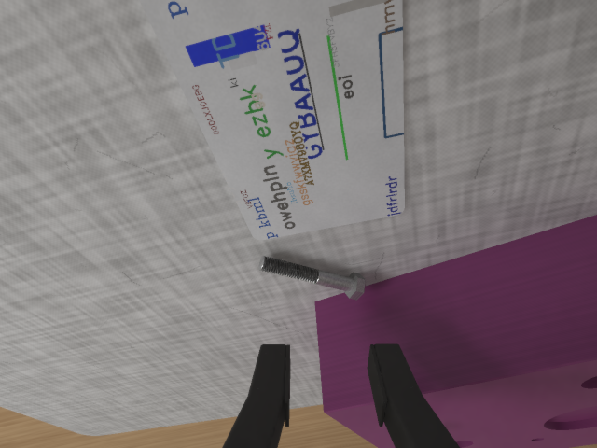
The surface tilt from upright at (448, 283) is 0 deg.
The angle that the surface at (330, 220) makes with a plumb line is 90 deg.
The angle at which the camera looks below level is 45 deg.
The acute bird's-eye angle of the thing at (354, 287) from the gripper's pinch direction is 25 deg.
